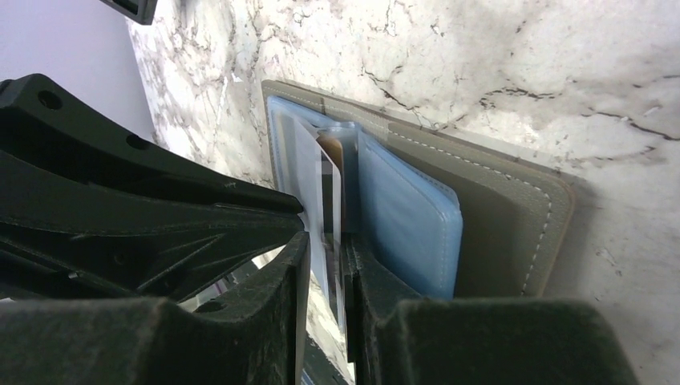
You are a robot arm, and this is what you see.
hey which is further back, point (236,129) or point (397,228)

Point (236,129), it's more distant.

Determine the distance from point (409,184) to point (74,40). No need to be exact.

I get 28 inches.

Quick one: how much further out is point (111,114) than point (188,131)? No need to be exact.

Estimated 9 inches.

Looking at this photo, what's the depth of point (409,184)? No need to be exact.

4 inches from the camera.

